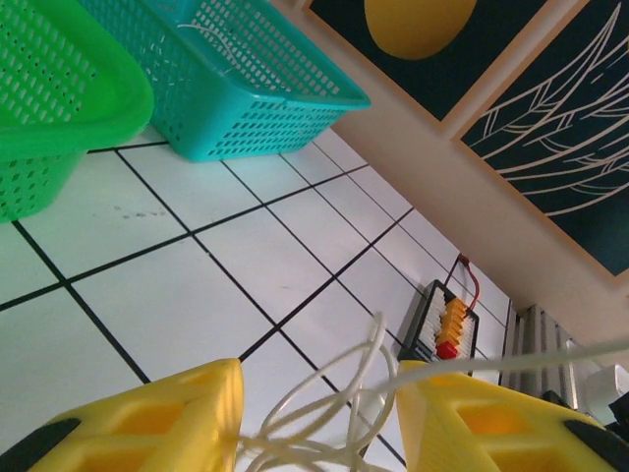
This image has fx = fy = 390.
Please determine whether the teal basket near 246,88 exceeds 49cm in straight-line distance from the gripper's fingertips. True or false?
False

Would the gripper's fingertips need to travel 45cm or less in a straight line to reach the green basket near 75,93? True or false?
True

